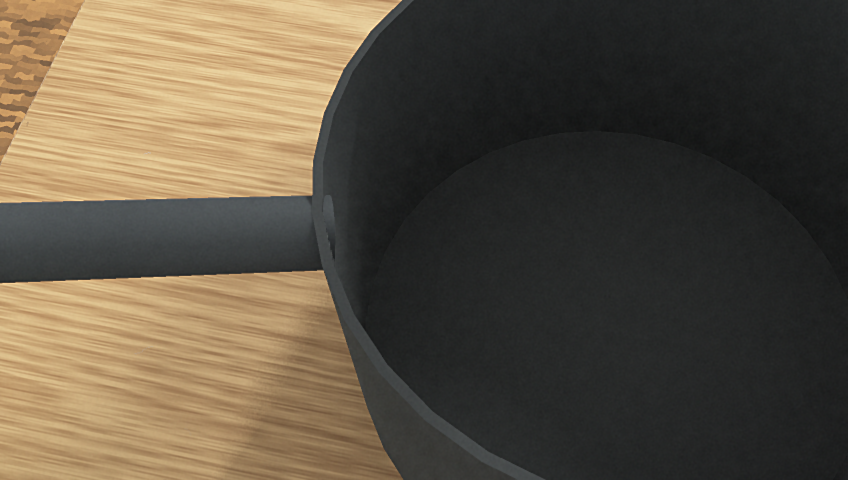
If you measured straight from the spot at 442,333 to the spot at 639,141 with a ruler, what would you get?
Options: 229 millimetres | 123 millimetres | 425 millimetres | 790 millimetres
123 millimetres

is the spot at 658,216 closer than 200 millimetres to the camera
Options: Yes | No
No

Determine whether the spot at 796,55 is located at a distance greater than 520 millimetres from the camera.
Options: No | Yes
No

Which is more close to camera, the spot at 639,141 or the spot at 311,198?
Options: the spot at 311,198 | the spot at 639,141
the spot at 311,198

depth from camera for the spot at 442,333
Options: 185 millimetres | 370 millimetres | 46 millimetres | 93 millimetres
370 millimetres

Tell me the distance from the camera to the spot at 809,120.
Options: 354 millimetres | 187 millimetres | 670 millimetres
354 millimetres

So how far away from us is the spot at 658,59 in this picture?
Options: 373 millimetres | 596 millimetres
373 millimetres

